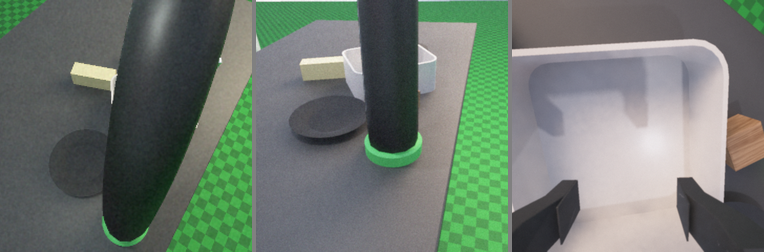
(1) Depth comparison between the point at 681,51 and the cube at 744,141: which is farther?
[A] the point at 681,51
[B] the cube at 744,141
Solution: B
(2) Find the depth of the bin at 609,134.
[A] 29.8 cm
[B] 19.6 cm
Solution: B
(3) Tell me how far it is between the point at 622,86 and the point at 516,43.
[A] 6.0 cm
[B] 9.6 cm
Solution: B
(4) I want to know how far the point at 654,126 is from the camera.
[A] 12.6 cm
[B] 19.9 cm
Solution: B
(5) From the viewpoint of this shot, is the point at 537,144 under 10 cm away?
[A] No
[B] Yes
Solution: A
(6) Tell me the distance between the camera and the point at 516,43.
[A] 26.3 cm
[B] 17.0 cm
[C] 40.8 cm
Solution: B
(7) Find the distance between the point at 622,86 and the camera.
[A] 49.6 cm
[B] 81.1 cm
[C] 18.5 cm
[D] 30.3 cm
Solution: C
